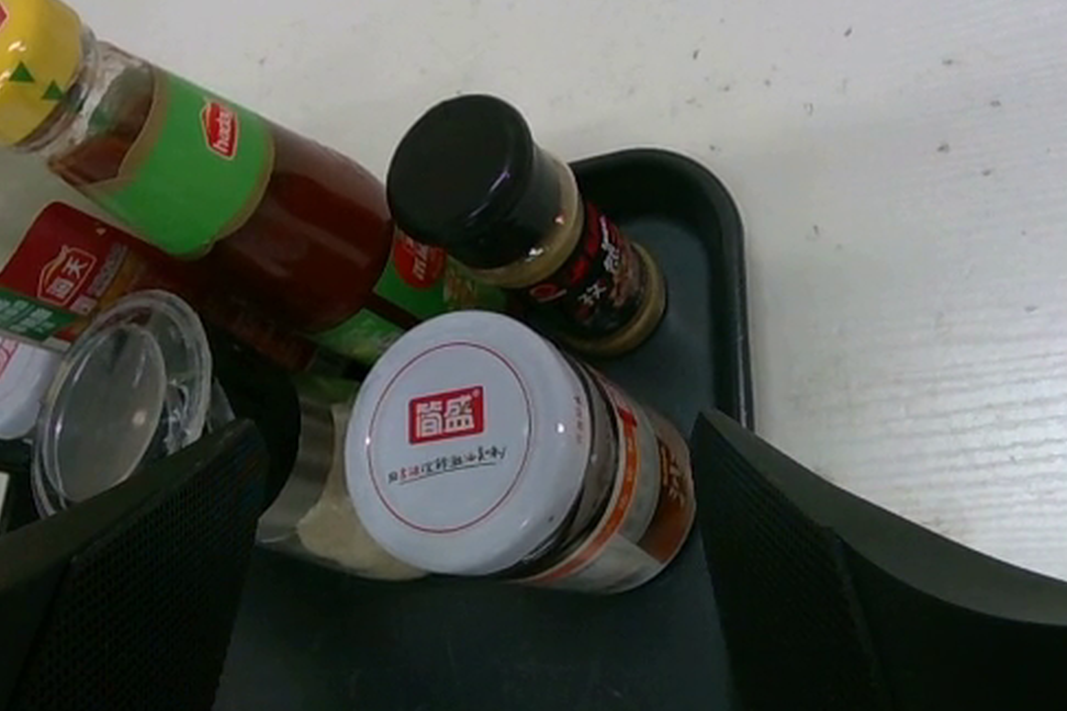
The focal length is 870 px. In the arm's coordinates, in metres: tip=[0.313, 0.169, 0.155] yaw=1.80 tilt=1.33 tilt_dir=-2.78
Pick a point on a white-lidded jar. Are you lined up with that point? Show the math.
White-lidded jar: at (497, 461)
Where the gripper would land if lowered vertically: (596, 489)
Gap right in the picture ~ -0.019 m
Gap up in the picture ~ 0.006 m
Picture right, in the arm's axes = (cos(yaw), sin(yaw)) = (cos(1.80), sin(1.80)) = (-0.227, 0.974)
Picture up, in the arm's axes = (-sin(yaw), cos(yaw)) = (-0.974, -0.227)
Move = gap right * picture right + gap up * picture up = -0.019 * (-0.227, 0.974) + 0.006 * (-0.974, -0.227) = (-0.002, -0.020) m
Goal = tip + move = (0.313, 0.169) + (-0.002, -0.020) = (0.311, 0.149) m
Length of the move = sqrt((-0.002)**2 + (-0.020)**2) = 0.02010 m
Lined up (within 0.02 m)? 0.02010 >= 0.02, so no
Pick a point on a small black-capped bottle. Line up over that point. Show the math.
Small black-capped bottle: at (479, 192)
Where the gripper would land if lowered vertically: (596, 489)
Gap right in the picture ~ -0.017 m
Gap up in the picture ~ 0.070 m
Picture right, in the arm's axes = (cos(yaw), sin(yaw)) = (cos(1.80), sin(1.80)) = (-0.227, 0.974)
Picture up, in the arm's axes = (-sin(yaw), cos(yaw)) = (-0.974, -0.227)
Move = gap right * picture right + gap up * picture up = -0.017 * (-0.227, 0.974) + 0.070 * (-0.974, -0.227) = (-0.064, -0.032) m
Goal = tip + move = (0.313, 0.169) + (-0.064, -0.032) = (0.249, 0.137) m
Length of the move = sqrt((-0.064)**2 + (-0.032)**2) = 0.072 m
Already lined up (within 0.02 m)? 0.072 >= 0.02, so no
